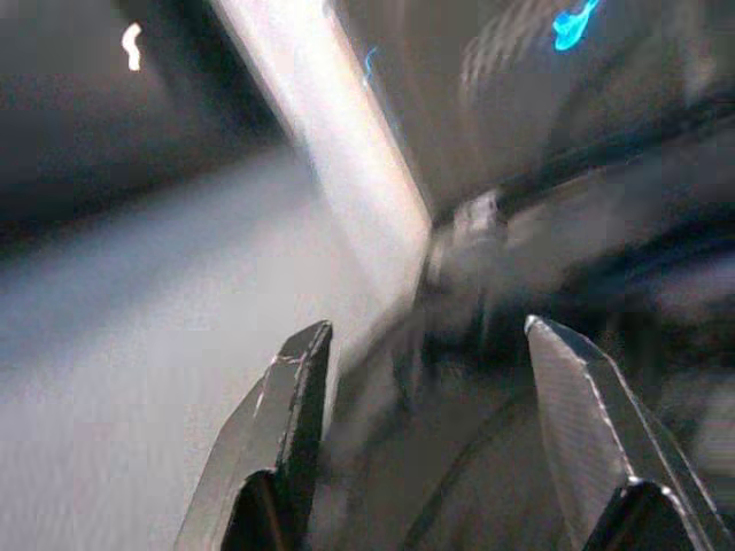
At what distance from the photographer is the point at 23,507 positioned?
25.8 cm

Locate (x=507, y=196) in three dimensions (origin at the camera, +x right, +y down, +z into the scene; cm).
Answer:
(14.3, -7.9, 48.6)

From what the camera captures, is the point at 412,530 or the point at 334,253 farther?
the point at 334,253

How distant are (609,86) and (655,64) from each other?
3.9 centimetres

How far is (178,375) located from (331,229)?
373mm

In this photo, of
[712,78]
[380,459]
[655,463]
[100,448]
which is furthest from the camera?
[712,78]

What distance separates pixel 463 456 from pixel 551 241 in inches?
11.64

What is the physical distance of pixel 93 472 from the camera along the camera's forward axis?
29.3cm

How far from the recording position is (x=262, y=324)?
1.595 ft

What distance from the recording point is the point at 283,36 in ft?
2.18

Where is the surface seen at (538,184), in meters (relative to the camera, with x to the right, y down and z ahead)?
(0.172, -0.090, 0.474)

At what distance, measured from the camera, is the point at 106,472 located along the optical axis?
300 mm

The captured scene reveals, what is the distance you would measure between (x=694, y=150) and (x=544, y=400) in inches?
16.16

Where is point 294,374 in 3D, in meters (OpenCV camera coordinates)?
(-0.013, 0.018, 0.083)

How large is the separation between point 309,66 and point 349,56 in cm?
21.3

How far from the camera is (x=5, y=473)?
0.845 ft

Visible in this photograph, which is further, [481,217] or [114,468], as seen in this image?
[481,217]

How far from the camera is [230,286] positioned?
1.532ft

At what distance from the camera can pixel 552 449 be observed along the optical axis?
0.299ft

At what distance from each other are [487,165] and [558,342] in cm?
42.7

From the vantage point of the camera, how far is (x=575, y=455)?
0.261 feet

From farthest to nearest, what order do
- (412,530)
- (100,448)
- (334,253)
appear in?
1. (334,253)
2. (100,448)
3. (412,530)

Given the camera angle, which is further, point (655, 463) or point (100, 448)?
point (100, 448)
